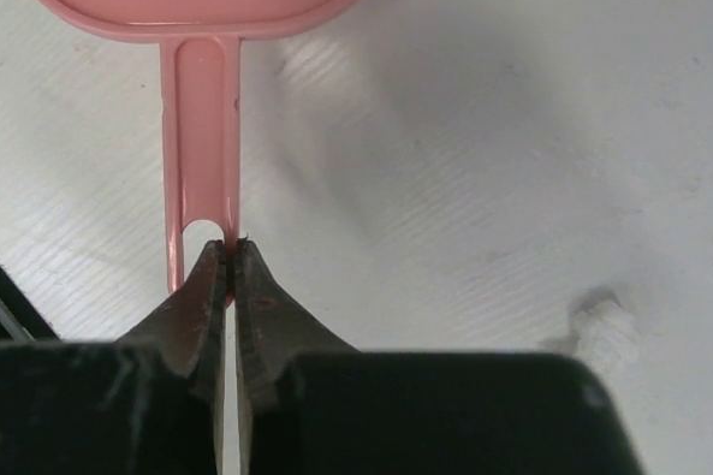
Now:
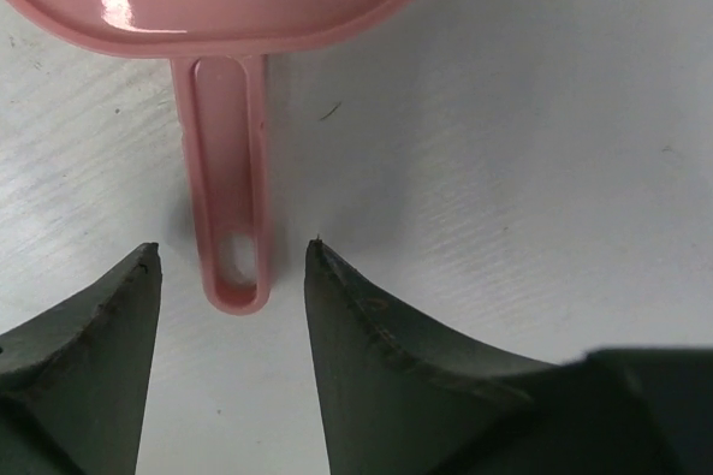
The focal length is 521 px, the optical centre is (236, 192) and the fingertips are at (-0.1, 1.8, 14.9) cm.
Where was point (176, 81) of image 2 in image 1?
[163, 61]
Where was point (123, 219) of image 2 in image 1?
[149, 168]
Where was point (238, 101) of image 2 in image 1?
[215, 82]
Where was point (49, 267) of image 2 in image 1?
[97, 216]
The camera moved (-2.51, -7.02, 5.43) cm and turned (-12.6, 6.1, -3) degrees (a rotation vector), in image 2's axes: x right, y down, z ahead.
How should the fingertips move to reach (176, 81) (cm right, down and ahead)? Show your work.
In image 1: (163, 61)
Lens distortion: small
Without the rotation = (163, 61) rotated by (12.6, -6.1, 3) degrees = (107, -80)
Shift in y = -80 − 81 = -161 px
Pixels from centre = -80 − 192 = -272 px
Depth = (focal length × move down − pixels from centre × move ahead) ÷ shift = (521 × (-7.02) − (-272) × 5.43) ÷ (-161) = (-3657.42 − (-1476.96)) ÷ (-161) = -2180.46 ÷ (-161) = 13.5 cm
Right of the camera = (x − centre x) × depth ÷ focal length = (176 − 236) × 13.5 ÷ 521 = -1.6 cm
Down from the camera = (y − centre y) × depth ÷ focal length = (81 − 192) × 13.5 ÷ 521 = -2.9 cm
From the fingertips = (right, down, depth) − fingertips = (-1.6, -2.9, 13.5) − (-0.1, 1.8, 14.9) = (-1.5, -4.7, -1.4) cm
Between the fingers? no
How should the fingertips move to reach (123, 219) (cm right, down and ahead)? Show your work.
In image 1: (149, 168)
Lens distortion: small
Without the rotation = (149, 168) rotated by (12.6, -6.1, 3) degrees = (91, 42)
Shift in y = 42 − 219 = -177 px
Pixels from centre = 42 − 192 = -150 px
Depth = (focal length × move down − pixels from centre × move ahead) ÷ shift = (521 × (-7.02) − (-150) × 5.43) ÷ (-177) = (-3657.42 − (-814.5)) ÷ (-177) = -2842.92 ÷ (-177) = 16.1 cm
Right of the camera = (x − centre x) × depth ÷ focal length = (123 − 236) × 16.1 ÷ 521 = -3.5 cm
Down from the camera = (y − centre y) × depth ÷ focal length = (219 − 192) × 16.1 ÷ 521 = 0.8 cm
From the fingertips = (right, down, depth) − fingertips = (-3.5, 0.8, 16.1) − (-0.1, 1.8, 14.9) = (-3.4, -1.0, 1.2) cm
Between the fingers? maybe
